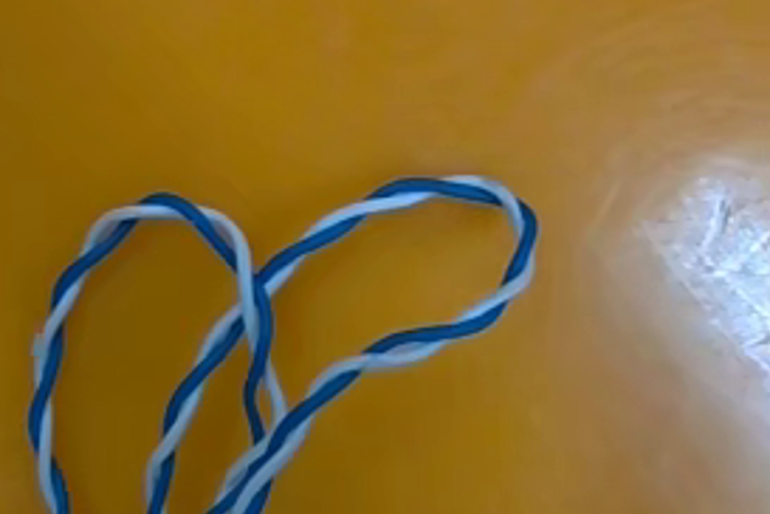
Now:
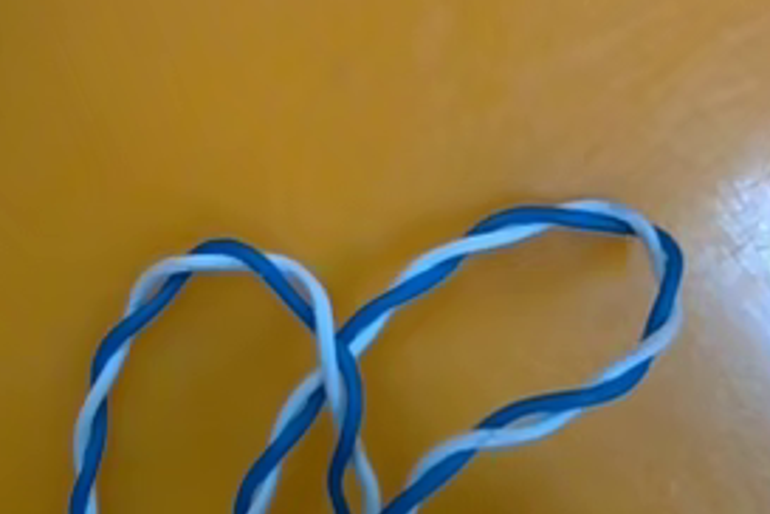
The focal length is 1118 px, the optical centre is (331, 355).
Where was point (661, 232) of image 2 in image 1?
[521, 203]
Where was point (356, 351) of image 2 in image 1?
[270, 290]
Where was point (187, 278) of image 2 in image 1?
[134, 224]
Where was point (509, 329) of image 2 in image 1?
[399, 278]
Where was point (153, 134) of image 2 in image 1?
[110, 104]
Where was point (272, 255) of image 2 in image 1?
[204, 208]
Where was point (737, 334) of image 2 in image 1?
[586, 291]
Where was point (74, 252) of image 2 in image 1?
[41, 199]
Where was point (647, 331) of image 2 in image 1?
[504, 280]
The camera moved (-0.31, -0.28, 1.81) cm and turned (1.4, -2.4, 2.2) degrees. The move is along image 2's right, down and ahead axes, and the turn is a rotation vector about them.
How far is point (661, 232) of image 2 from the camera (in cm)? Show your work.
In image 1: (521, 203)
Lens distortion: small
Without the rotation = (521, 203) rotated by (-1.4, 2.4, -2.2) degrees = (563, 222)
Shift in x = 563 - 661 = -98 px
Pixels from centre = 563 - 331 = 232 px
Depth = (focal length · move right - pixels from centre · move ahead) / shift = (1118 · (-0.31) - 232 · 1.81) / (-98) = (-346.58 - 419.92) / (-98) = -766.5 / (-98) = 7.8 cm
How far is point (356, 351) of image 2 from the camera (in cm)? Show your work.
In image 1: (270, 290)
Lens distortion: small
Without the rotation = (270, 290) rotated by (-1.4, 2.4, -2.2) degrees = (315, 319)
Shift in x = 315 - 356 = -41 px
Pixels from centre = 315 - 331 = -16 px
Depth = (focal length · move right - pixels from centre · move ahead) / shift = (1118 · (-0.31) - (-16) · 1.81) / (-41) = (-346.58 - (-28.96)) / (-41) = -317.62 / (-41) = 7.7 cm
